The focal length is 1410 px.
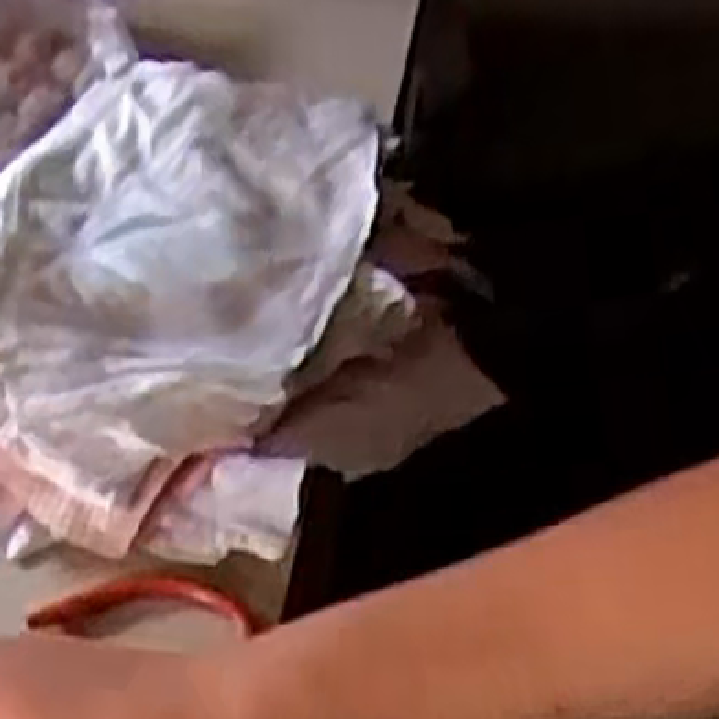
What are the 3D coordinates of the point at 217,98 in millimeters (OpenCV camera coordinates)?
(-70, -129, 690)

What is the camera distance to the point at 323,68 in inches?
44.11

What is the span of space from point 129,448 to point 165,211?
132 millimetres

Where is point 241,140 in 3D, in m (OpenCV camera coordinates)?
(-0.057, -0.106, 0.677)

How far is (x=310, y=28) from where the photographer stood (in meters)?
1.05

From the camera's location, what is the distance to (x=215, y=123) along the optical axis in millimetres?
681

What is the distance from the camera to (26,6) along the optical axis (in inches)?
31.32

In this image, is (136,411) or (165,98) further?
(165,98)

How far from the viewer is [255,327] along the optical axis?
1.984 feet

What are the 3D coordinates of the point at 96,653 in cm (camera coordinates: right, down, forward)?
(-8.2, 9.1, 44.1)

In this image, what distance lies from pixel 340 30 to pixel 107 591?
0.61 metres

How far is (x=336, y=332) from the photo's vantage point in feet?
2.08

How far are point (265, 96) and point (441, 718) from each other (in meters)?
0.36

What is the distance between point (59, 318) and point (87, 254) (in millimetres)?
50

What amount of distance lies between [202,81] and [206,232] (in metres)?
0.09

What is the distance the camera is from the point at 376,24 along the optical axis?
1090mm

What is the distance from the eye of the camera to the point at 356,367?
64.2 centimetres

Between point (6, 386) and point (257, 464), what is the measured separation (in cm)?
10.7

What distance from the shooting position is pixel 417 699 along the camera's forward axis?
0.43 m
